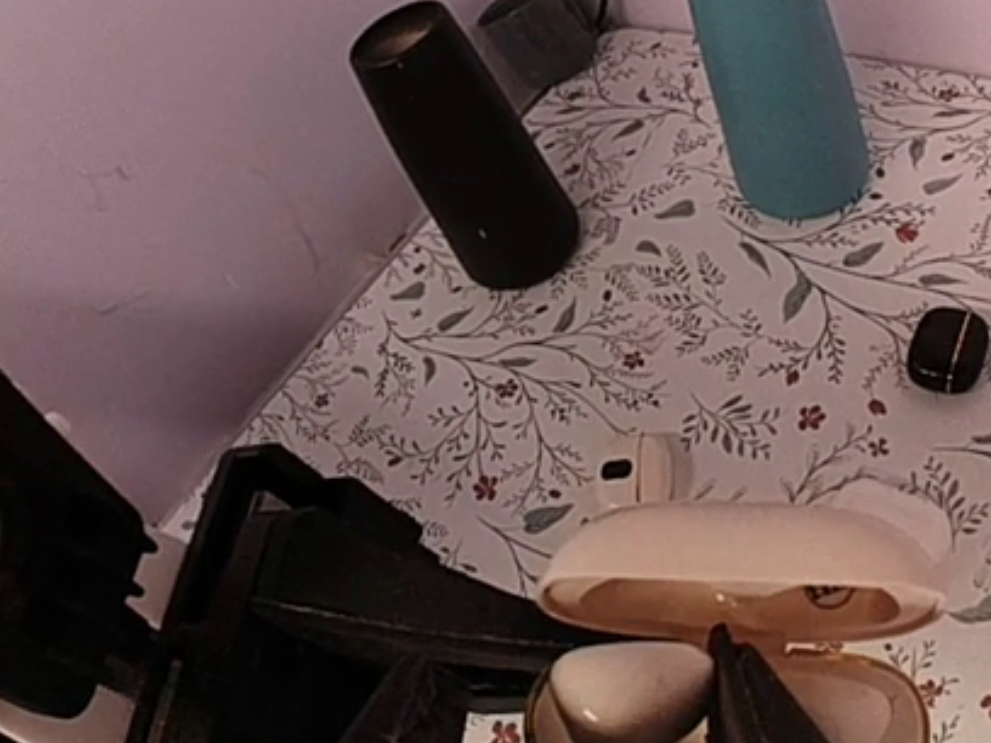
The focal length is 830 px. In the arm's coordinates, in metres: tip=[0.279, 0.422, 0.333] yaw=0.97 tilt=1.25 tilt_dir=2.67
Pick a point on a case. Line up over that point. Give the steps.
Case: at (802, 581)
Going straight down, the gripper lands at: (577, 683)
Error right in the picture ≈ 0.029 m
Error up in the picture ≈ 0.008 m
Picture right, in the arm's axes = (cos(yaw), sin(yaw)) = (cos(0.97), sin(0.97)) = (0.565, 0.825)
Picture up, in the arm's axes = (-sin(yaw), cos(yaw)) = (-0.825, 0.565)
Move = error right × picture right + error up × picture up = 0.029 × (0.565, 0.825) + 0.008 × (-0.825, 0.565) = (0.010, 0.028) m
Goal = tip + move = (0.279, 0.422) + (0.010, 0.028) = (0.289, 0.450) m
Distance to move = √(0.010² + 0.028²) = 0.030 m
Lined up already (within 0.02 m)? 0.030 ≥ 0.02, so no
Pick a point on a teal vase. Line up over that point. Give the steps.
Teal vase: at (776, 69)
Going straight down, the gripper lands at: (577, 683)
Error right in the picture ≈ 0.062 m
Error up in the picture ≈ 0.384 m
Picture right, in the arm's axes = (cos(yaw), sin(yaw)) = (cos(0.97), sin(0.97)) = (0.565, 0.825)
Picture up, in the arm's axes = (-sin(yaw), cos(yaw)) = (-0.825, 0.565)
Move = error right × picture right + error up × picture up = 0.062 × (0.565, 0.825) + 0.384 × (-0.825, 0.565) = (-0.282, 0.268) m
Goal = tip + move = (0.279, 0.422) + (-0.282, 0.268) = (-0.003, 0.690) m
Distance to move = √((-0.282)² + 0.268²) = 0.389 m
Lined up already (within 0.02 m)? 0.389 ≥ 0.02, so no
